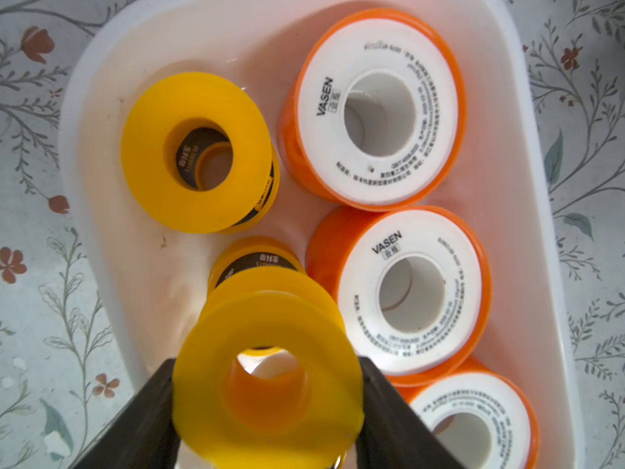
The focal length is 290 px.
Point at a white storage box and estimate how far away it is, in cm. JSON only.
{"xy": [238, 25], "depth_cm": 12.5}
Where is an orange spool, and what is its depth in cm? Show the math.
Location: (377, 179)
Edges: (298, 78), (460, 144)
Apparent size = √((460 - 298)² + (144 - 78)²) = 175 px
Physical size ≈ 7.4 cm
Distance from the camera = focal length · physical size / apparent size = 290 · 7.4 / 175 = 12.3 cm
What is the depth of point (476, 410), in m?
0.13
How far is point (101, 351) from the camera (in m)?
0.16
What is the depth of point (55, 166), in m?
0.15
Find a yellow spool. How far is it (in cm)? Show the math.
Location: (192, 117)
Edges: (121, 154), (275, 151)
Apparent size = √((275 - 121)² + (154 - 151)²) = 154 px
Physical size ≈ 5.8 cm
Distance from the camera = focal length · physical size / apparent size = 290 · 5.8 / 154 = 10.9 cm
